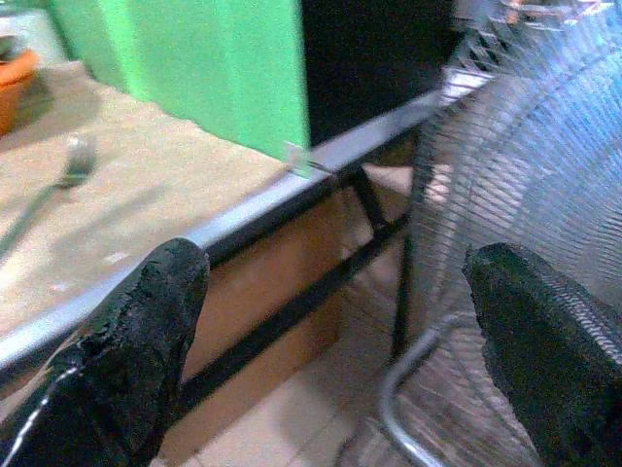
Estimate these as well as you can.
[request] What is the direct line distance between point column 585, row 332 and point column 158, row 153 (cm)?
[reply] 38.9 centimetres
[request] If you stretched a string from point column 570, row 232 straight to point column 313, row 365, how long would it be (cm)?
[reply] 72.3 centimetres
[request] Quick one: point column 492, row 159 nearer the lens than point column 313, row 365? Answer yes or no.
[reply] Yes
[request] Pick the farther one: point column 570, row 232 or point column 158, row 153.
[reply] Point column 158, row 153
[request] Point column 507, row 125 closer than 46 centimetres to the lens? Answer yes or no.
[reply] Yes
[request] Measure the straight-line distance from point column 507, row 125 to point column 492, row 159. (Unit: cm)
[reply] 2.3 centimetres
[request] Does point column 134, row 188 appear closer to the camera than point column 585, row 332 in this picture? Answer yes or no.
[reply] No
